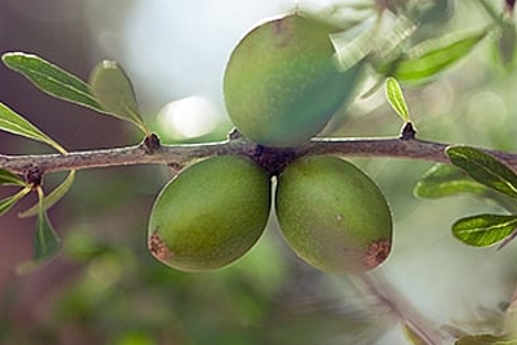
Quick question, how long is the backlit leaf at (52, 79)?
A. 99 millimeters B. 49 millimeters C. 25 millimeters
C
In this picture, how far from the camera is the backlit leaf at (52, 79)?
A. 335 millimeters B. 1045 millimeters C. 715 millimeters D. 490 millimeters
A
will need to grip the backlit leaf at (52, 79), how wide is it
6 millimeters.
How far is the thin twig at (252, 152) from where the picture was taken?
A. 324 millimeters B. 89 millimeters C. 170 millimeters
A
